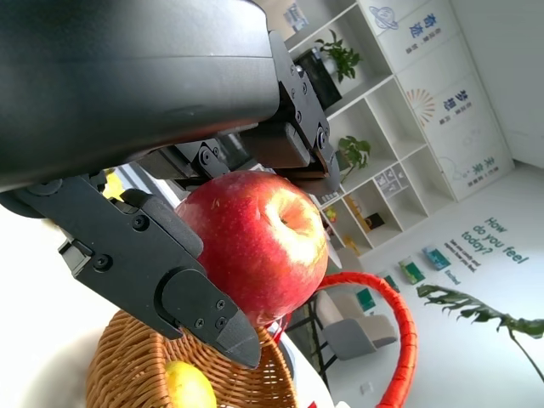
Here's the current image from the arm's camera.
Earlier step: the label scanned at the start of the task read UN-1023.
camera to the basket located at (x=144, y=370) distance pls
Answer in meters.
About 0.19 m.

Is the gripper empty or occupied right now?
Occupied

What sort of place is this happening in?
A bright indoor room with white shelving

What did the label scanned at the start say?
UN-1023

Given the point at (x=345, y=161) and the point at (x=9, y=223), return the one closer to the camera.
The point at (x=9, y=223).

Depth to the point at (x=364, y=228), please. Answer in meters.
About 4.23 m.

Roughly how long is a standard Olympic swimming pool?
About 50 metres

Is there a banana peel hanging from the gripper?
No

Order the point at (x=312, y=321) and the point at (x=381, y=140) by distance to the camera: which is closest?
The point at (x=312, y=321).

